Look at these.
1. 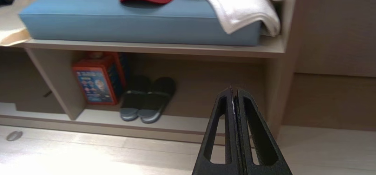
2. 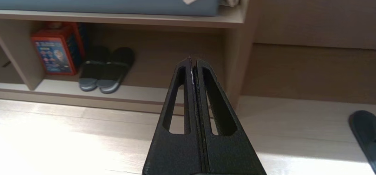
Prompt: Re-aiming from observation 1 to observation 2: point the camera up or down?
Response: down

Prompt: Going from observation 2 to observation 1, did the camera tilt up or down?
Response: up

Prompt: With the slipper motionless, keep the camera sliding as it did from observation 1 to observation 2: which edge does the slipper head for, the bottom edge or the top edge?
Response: the top edge

